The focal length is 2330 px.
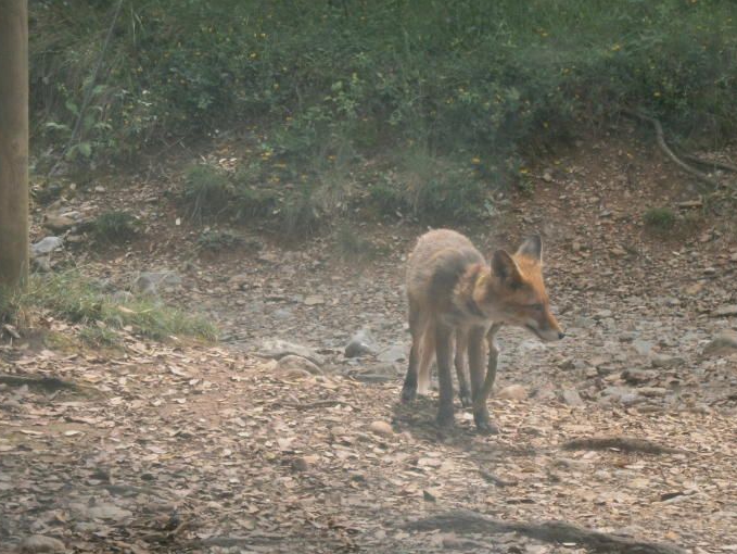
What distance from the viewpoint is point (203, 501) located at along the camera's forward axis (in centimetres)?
957

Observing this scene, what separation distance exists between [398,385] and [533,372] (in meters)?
1.56

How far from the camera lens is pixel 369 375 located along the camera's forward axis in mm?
15727

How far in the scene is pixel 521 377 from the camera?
16437 millimetres

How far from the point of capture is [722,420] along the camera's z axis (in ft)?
45.4

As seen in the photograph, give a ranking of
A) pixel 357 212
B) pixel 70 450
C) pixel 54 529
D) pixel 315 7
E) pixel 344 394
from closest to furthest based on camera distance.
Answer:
pixel 54 529 → pixel 70 450 → pixel 344 394 → pixel 357 212 → pixel 315 7

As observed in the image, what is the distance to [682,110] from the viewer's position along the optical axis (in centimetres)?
2316

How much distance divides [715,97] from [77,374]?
40.7 feet

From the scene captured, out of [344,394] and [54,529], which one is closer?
[54,529]

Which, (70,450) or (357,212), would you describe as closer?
(70,450)

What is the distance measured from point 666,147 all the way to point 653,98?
32.9 inches

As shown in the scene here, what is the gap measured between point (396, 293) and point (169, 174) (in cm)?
392

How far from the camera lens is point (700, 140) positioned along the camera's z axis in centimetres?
2293

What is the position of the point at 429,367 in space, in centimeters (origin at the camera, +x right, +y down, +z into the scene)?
(38, 56, 1450)

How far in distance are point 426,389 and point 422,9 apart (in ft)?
38.0

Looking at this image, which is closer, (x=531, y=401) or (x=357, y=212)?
(x=531, y=401)

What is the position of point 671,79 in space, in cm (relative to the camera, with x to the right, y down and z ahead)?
(303, -197, 2343)

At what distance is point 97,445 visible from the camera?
1047cm

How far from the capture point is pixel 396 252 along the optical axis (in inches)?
823

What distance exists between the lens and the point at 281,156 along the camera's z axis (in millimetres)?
22654

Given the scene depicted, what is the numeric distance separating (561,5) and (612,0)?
0.64 m

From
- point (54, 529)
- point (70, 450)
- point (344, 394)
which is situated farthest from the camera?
point (344, 394)

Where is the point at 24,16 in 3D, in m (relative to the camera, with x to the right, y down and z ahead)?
(-1.85, -1.40, 12.56)
